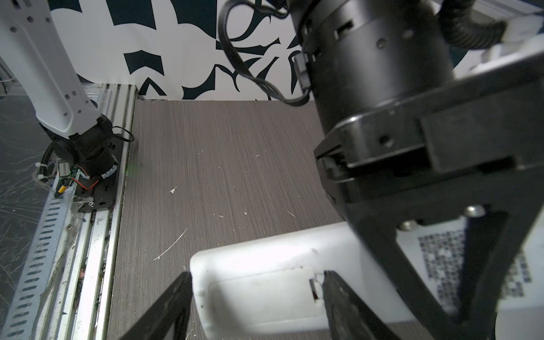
From the lens, the rectangular white battery cover near [265, 305] is about 100 mm away.
Aiming the tool tip at the rectangular white battery cover near [265, 305] without moving forward requires 4 mm right and 16 mm down.
